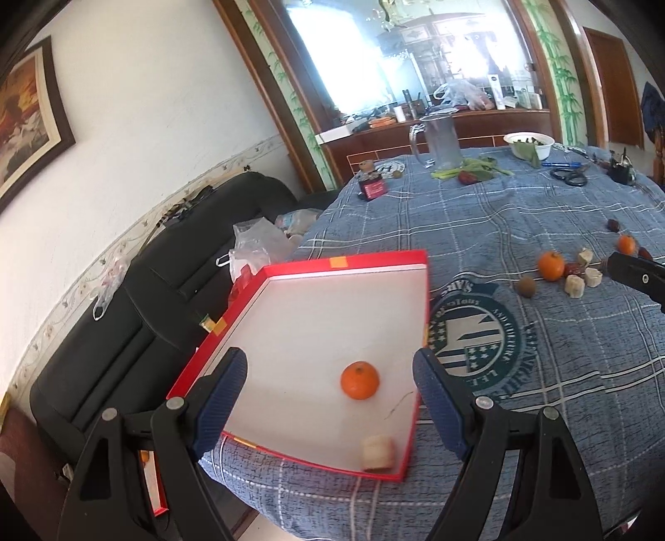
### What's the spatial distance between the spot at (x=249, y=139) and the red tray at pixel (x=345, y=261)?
Around 1505 mm

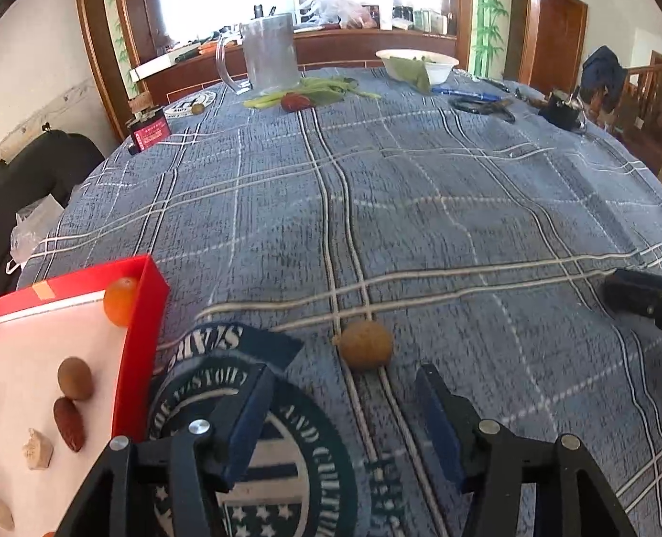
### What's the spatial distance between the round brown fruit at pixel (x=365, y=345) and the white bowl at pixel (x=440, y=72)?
Around 484 mm

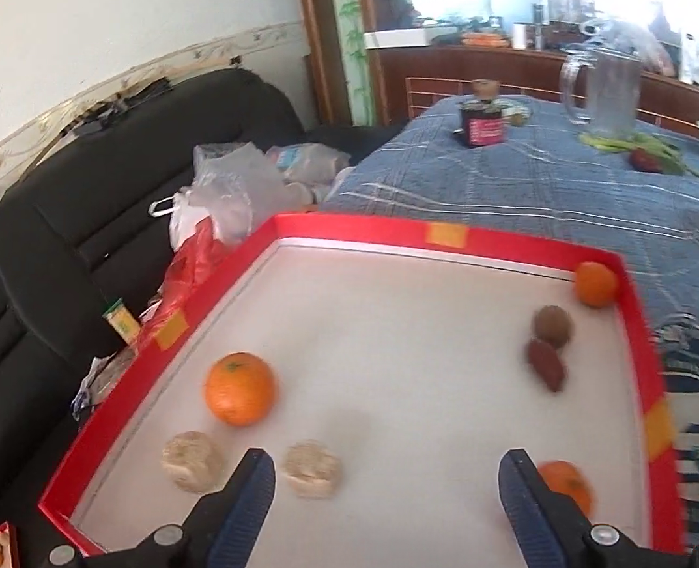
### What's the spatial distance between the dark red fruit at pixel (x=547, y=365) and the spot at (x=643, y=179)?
Around 341 mm

